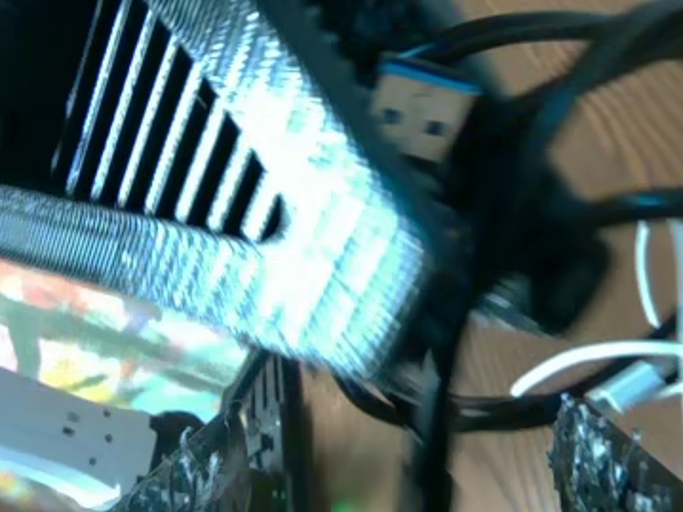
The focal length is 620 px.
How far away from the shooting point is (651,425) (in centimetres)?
35.7

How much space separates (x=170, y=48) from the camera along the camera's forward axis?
75mm

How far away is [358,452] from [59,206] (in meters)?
0.50

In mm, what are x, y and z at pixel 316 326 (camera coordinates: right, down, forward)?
(-2, 7, 66)

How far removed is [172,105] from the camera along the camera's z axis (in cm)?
7.6

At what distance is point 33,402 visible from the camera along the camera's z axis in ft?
1.46

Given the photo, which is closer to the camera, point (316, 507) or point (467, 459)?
point (467, 459)

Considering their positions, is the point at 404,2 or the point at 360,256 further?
the point at 404,2

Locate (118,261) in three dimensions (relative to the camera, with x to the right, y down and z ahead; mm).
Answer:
(-28, 1, 79)

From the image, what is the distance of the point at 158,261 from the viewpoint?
7.6cm

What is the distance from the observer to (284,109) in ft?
0.21

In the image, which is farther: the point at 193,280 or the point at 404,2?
the point at 404,2

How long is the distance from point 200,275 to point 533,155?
0.149 ft

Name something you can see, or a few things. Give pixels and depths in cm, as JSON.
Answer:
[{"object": "blue-tongued metal plug", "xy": [421, 105], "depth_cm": 8.8}]

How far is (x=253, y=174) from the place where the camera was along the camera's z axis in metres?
0.07

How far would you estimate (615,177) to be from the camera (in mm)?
462

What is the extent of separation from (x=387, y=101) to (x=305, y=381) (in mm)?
594
